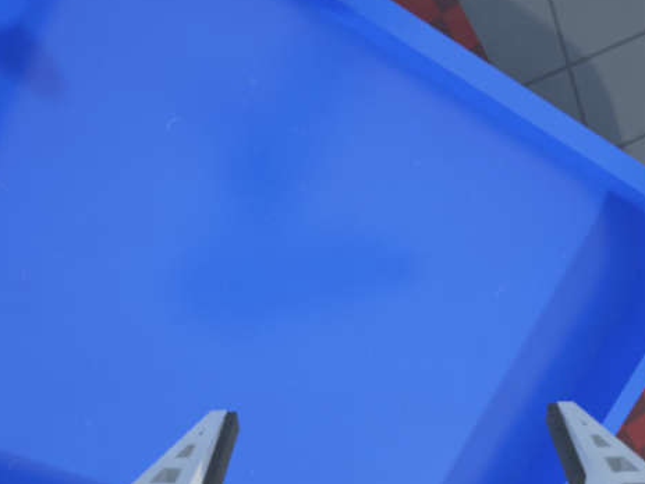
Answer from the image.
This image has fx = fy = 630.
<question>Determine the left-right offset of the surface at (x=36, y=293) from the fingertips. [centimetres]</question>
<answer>Estimate: 10.6 cm to the left.</answer>
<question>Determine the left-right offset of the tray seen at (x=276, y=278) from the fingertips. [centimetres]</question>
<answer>Estimate: 3.6 cm to the left.</answer>
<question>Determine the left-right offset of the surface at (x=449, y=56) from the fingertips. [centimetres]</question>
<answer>Estimate: 1.6 cm to the right.</answer>
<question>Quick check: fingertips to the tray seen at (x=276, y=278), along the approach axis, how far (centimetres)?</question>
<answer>That'd be 6.0 cm.</answer>
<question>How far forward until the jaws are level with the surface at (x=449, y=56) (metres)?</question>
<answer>Looks like 0.060 m.</answer>
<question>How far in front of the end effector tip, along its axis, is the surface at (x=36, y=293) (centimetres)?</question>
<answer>Estimated 4.5 cm.</answer>
